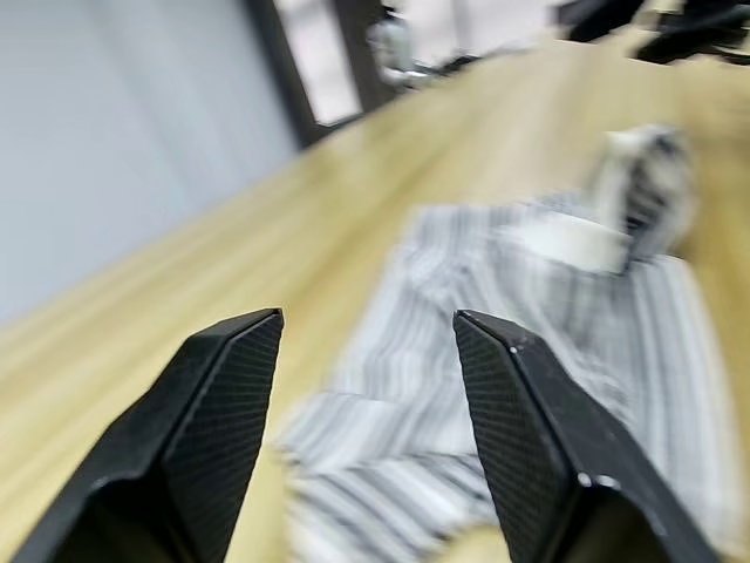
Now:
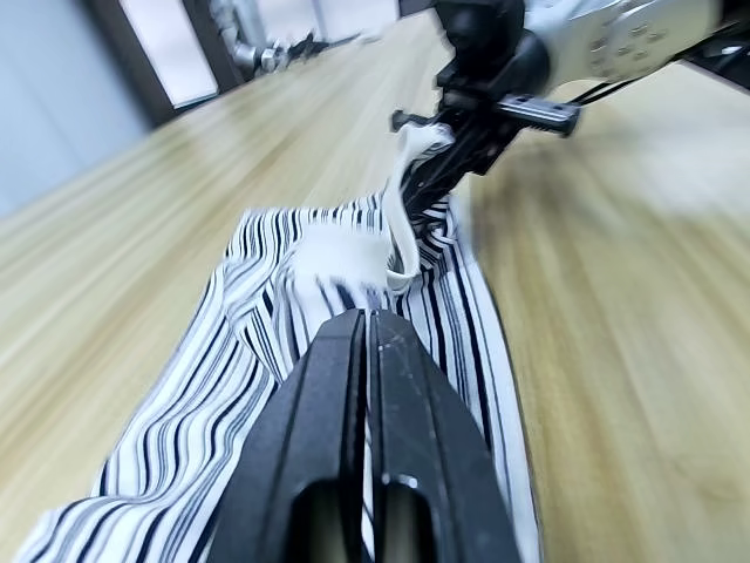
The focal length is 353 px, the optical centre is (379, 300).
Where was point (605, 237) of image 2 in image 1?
out of view
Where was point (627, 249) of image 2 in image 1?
out of view
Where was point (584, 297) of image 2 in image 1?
out of view
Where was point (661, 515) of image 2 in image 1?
out of view
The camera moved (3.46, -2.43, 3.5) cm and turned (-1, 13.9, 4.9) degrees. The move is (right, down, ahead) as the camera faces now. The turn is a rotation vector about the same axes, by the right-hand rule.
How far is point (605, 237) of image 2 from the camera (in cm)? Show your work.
In image 1: out of view, so can't triangulate
Depth by eye: about 22.9 cm
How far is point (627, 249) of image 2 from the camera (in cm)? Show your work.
In image 1: out of view, so can't triangulate
Depth by eye: about 21.5 cm
